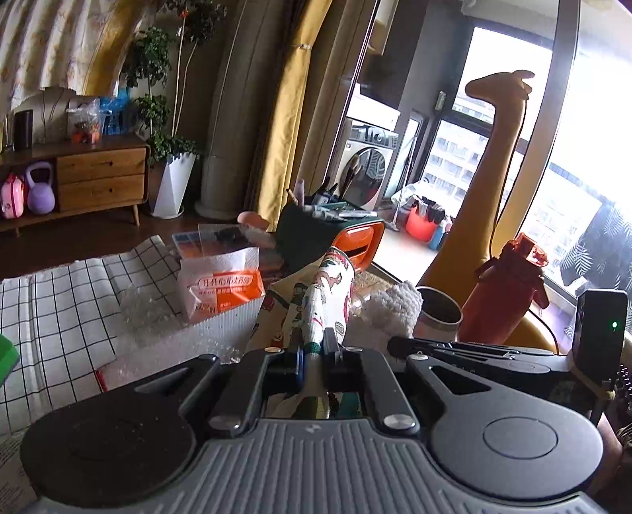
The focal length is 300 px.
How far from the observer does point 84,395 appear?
0.779 ft

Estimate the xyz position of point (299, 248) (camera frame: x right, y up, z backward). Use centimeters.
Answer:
(-3.0, 1.6, -53.0)

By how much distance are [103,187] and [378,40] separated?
2149 mm

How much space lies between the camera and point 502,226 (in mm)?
995

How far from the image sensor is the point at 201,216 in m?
1.67

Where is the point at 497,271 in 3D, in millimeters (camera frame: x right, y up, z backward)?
(262, -21, -373)

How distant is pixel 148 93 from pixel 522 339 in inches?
78.51

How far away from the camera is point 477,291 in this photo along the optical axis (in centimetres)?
40.6

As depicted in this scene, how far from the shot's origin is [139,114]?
1.24 metres

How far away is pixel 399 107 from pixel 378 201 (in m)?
0.77

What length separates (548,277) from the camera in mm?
1983

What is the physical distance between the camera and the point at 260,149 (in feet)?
4.93

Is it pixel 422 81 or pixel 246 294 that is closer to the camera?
pixel 246 294

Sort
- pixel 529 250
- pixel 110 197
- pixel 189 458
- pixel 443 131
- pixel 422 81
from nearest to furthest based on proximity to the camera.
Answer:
pixel 189 458
pixel 529 250
pixel 110 197
pixel 422 81
pixel 443 131

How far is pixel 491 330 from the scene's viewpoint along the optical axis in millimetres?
382

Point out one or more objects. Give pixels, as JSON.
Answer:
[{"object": "windows", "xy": [586, 138]}]

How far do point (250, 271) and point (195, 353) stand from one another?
16.7cm

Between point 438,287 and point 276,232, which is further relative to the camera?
point 438,287
